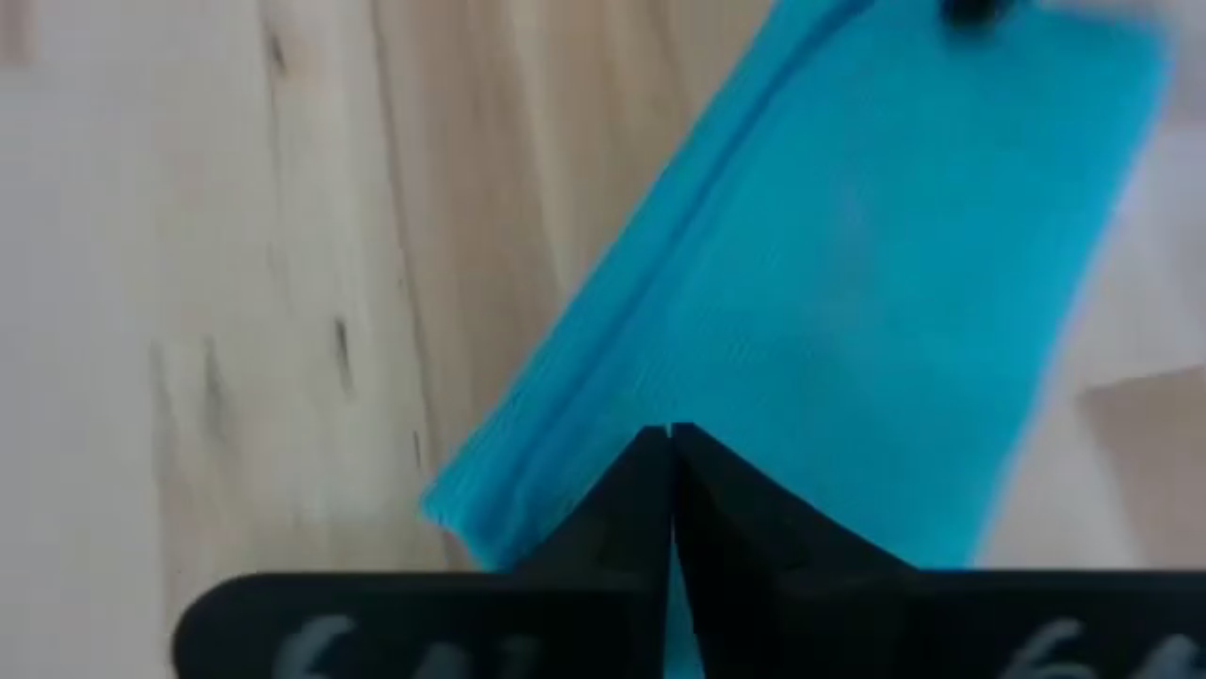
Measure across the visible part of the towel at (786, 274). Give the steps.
Actual size ≈ 11.3 cm
Edge pixels: (657, 181), (1017, 439)
Size in pixels = sqrt((1017 - 657)^2 + (439 - 181)^2) = 443 px
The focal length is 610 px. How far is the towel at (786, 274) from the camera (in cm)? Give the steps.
Depth = focal length * actual size / size in pixels = 610 * 11.3 / 443 = 15.6 cm
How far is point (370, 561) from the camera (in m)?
0.126
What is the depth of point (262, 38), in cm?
15.0
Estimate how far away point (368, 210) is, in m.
0.144
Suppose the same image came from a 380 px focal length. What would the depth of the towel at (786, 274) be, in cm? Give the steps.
Depth = focal length * actual size / size in pixels = 380 * 11.3 / 443 = 9.7 cm
